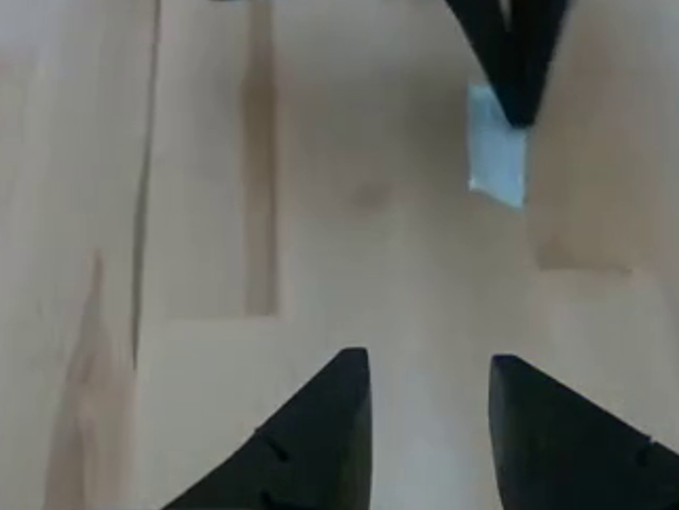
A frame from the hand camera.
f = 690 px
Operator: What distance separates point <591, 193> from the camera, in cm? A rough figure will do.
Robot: 25 cm.
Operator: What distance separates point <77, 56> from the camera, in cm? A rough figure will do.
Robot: 26 cm.
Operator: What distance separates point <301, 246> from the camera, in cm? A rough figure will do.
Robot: 23 cm.
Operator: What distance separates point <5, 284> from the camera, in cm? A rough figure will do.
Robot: 22 cm.
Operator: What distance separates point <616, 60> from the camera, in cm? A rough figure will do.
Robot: 27 cm.
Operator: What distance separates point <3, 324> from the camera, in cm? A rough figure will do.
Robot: 22 cm.
